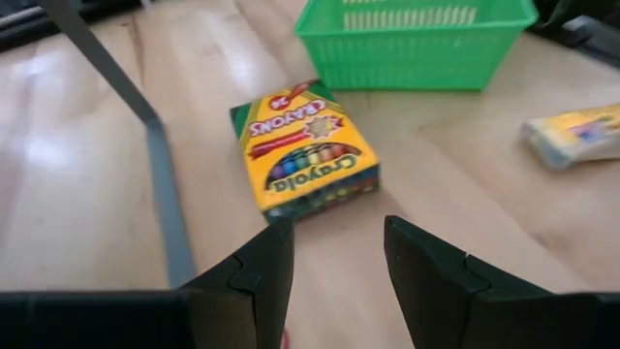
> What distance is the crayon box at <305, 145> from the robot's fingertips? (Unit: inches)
3.7 inches
